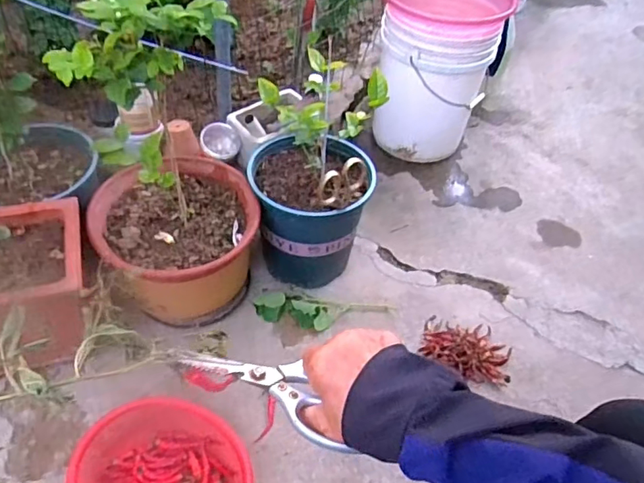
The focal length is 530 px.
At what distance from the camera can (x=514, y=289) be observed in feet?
4.141

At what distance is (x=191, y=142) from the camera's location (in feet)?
3.870

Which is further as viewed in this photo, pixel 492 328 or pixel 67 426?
pixel 492 328

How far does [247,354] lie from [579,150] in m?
1.341

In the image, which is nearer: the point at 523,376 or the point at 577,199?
the point at 523,376

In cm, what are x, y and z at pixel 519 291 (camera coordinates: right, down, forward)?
(47.5, 11.9, 126.4)

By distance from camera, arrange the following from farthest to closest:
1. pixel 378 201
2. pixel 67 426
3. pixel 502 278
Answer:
pixel 378 201 → pixel 502 278 → pixel 67 426

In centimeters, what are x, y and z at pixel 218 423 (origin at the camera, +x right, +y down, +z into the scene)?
(-17.7, 31.3, 90.5)

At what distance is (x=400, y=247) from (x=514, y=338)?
0.342m

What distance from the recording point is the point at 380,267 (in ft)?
4.152

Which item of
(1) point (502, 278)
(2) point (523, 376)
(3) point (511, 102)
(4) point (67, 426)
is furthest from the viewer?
(3) point (511, 102)

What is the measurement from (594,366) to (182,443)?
0.860 m

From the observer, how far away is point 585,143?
5.930 feet

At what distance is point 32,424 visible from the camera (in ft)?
3.208

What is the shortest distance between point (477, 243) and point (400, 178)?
298mm

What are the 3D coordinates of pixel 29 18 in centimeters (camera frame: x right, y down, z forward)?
(-74.4, -56.8, 133.7)

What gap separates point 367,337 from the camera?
421mm

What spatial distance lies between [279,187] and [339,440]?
722 millimetres

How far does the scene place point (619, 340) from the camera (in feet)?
3.910

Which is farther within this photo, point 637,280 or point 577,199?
point 577,199

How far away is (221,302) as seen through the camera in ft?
3.584

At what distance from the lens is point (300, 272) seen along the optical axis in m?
1.198

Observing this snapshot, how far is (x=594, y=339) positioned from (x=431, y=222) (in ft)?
1.555
